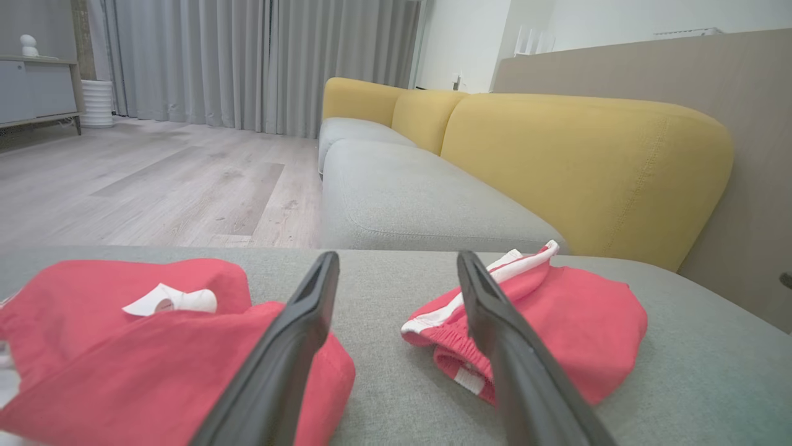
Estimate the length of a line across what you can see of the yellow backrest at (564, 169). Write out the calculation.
Physical size ≈ 110.0 cm
Opposite edges: (441, 149), (720, 195)
Size in the image = √((720 − 441)² + (195 − 149)²) = 283 px
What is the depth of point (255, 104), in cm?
315.0
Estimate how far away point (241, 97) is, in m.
3.095
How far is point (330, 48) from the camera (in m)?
3.093
